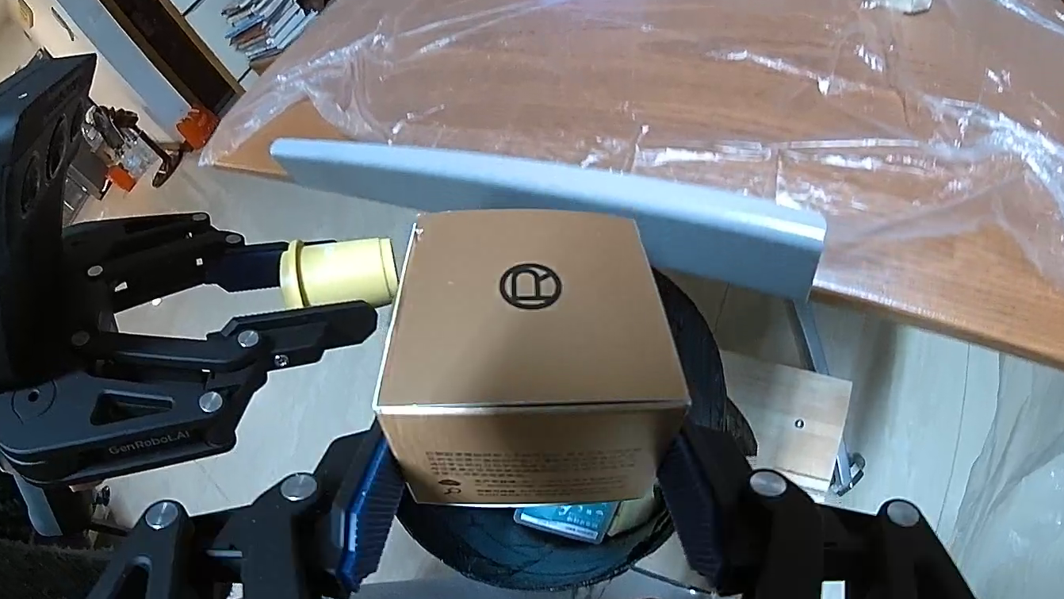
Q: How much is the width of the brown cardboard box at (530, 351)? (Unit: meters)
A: approx. 0.06 m
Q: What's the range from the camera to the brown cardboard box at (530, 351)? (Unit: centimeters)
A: approx. 9 cm
